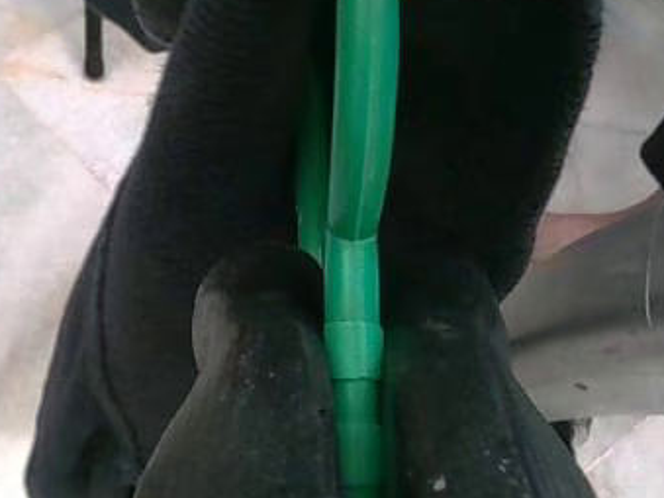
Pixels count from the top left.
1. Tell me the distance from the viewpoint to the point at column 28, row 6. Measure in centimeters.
93.8 cm.
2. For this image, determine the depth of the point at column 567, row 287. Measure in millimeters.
379 mm.
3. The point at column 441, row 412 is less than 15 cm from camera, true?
Yes.
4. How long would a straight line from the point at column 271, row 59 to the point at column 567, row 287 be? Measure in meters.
0.314 m.
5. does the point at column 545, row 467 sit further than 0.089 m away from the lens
No.
